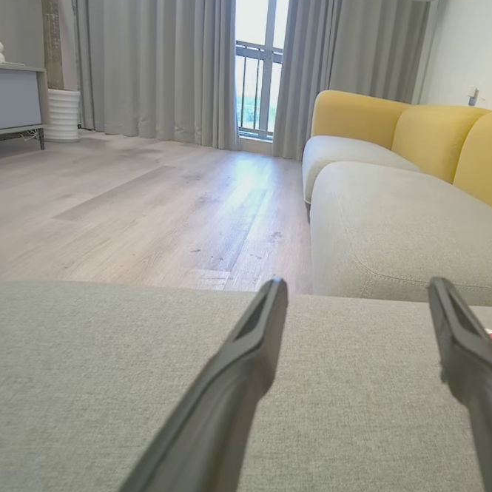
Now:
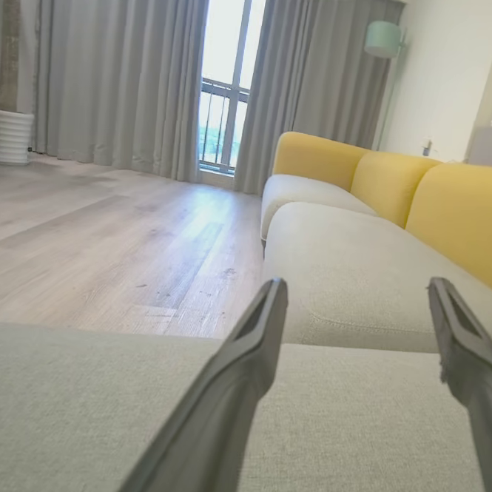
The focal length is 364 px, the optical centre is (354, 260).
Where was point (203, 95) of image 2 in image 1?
[237, 60]
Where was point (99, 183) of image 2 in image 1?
[146, 155]
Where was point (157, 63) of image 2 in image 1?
[191, 29]
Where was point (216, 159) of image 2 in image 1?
[254, 125]
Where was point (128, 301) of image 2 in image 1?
[184, 265]
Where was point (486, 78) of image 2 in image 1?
out of view
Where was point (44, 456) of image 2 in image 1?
[135, 404]
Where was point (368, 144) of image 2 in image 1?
[408, 97]
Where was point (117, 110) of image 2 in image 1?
[156, 81]
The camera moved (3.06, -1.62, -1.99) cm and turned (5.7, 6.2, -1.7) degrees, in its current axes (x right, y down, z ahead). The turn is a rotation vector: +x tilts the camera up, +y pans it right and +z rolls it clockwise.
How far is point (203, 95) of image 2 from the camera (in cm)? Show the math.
Match in image 1: (237, 60)
Lens distortion: small
Corrected for the turn = (237, 60) rotated by (-5.7, -6.2, 1.7) degrees = (204, 94)
Disparity in x = 204 - 203 = 1 px, too small to triangulate
Depth by eye: about 335.5 cm
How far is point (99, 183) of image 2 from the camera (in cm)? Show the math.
Match in image 1: (146, 155)
Lens distortion: too large to triangulate
Depth by eye: about 249.2 cm
